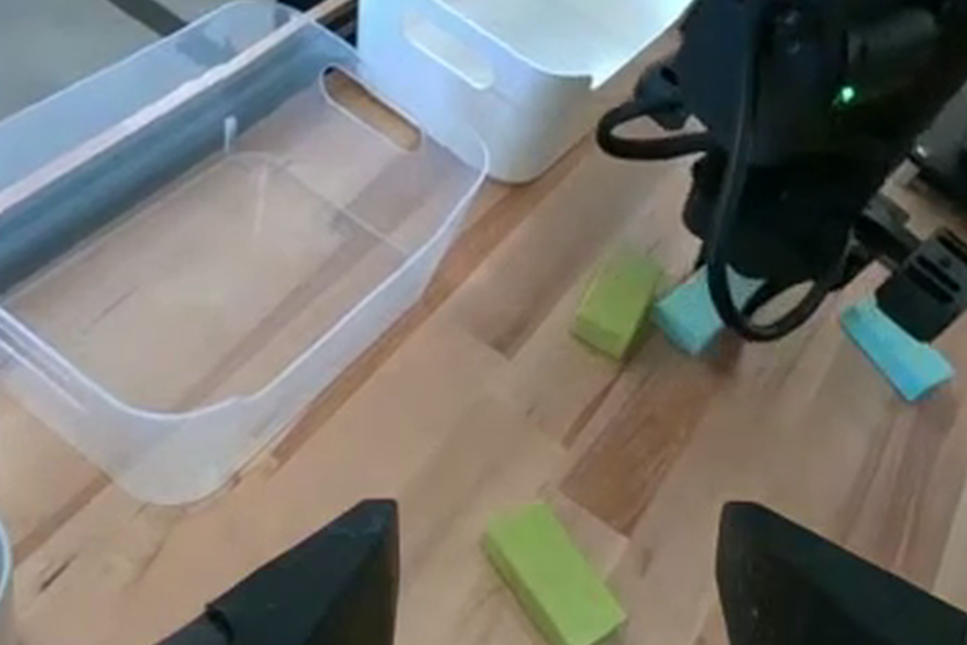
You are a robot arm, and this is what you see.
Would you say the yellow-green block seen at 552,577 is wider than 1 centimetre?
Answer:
Yes.
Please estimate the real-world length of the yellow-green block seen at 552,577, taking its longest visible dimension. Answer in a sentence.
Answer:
End to end, the yellow-green block seen at 552,577 spans about 6.0 centimetres.
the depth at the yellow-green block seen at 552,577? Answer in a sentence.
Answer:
The estimated depth of the yellow-green block seen at 552,577 from the camera is 34.6 centimetres.
